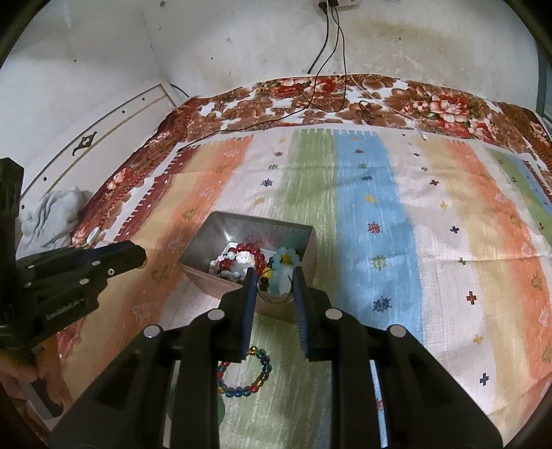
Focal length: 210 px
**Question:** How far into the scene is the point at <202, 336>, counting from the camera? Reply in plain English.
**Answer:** 6.4 centimeters from the camera.

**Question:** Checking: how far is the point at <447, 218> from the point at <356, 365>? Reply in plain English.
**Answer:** Somewhere around 34.0 centimeters.

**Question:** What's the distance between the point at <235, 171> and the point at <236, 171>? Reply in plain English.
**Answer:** About 0.3 centimeters.

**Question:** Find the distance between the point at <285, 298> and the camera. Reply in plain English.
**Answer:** Looks like 17.9 centimeters.

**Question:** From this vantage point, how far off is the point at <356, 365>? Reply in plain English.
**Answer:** About 5.1 centimeters.

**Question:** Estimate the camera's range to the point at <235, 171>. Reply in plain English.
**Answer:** Depth: 46.7 centimeters.

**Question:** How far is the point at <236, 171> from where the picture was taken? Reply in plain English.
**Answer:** I'd estimate 46.7 centimeters.

